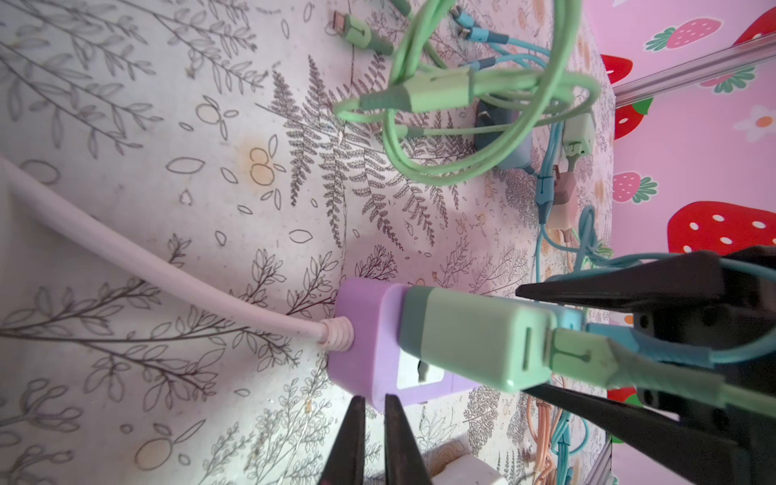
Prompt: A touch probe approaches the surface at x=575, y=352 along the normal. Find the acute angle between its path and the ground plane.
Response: 4°

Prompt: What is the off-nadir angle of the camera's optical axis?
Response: 43°

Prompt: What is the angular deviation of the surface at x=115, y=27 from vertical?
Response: 90°

